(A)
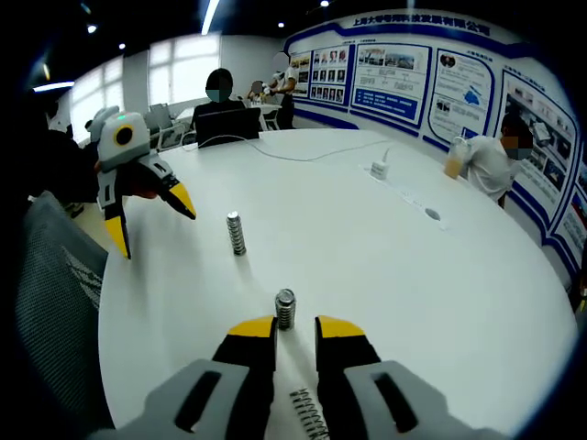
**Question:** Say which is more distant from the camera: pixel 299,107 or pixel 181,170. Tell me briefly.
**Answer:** Farther: pixel 299,107

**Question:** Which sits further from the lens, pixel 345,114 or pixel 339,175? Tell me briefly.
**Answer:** That would be pixel 345,114.

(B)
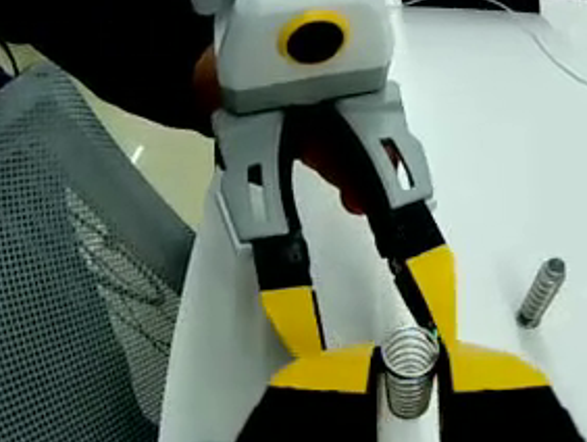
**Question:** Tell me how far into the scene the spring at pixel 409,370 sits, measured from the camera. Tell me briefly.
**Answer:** The camera is 11.8 centimetres from the spring at pixel 409,370.

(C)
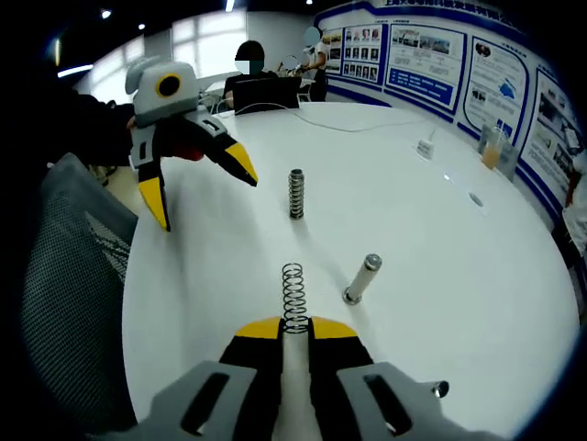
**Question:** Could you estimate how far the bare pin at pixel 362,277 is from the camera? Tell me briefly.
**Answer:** About 12.2 centimetres from the camera.

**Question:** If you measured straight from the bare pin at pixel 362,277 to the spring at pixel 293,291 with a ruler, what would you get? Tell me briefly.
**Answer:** About 6.1 centimetres.

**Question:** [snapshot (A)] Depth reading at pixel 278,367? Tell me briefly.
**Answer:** About 13.3 centimetres from the camera.

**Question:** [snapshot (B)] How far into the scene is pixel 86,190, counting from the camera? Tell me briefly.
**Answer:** Around 26.6 centimetres.

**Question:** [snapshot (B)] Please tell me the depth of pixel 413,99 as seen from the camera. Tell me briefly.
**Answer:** I'd estimate 42.1 centimetres.

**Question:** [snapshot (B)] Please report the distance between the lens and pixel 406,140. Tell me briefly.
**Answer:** Maybe 19.1 centimetres.

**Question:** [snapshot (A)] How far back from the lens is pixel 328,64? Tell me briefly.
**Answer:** It's 238.0 centimetres away.

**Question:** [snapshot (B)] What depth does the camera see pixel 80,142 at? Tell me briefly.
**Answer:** 25.3 centimetres or so.

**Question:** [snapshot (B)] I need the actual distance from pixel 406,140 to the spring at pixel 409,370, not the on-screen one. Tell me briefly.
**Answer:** 11.0 centimetres or so.

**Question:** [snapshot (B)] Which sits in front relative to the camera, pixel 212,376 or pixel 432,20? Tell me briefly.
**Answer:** I'd say pixel 212,376.

